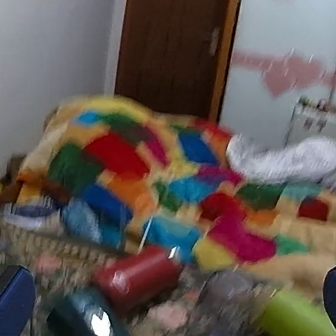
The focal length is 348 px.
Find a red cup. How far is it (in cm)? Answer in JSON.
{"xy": [137, 278], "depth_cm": 39.2}
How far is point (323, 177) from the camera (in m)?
0.93
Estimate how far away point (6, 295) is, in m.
0.09
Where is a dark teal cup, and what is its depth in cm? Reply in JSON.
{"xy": [92, 329], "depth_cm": 29.8}
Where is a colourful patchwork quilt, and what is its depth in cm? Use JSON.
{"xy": [207, 191], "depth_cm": 89.0}
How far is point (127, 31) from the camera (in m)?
2.71
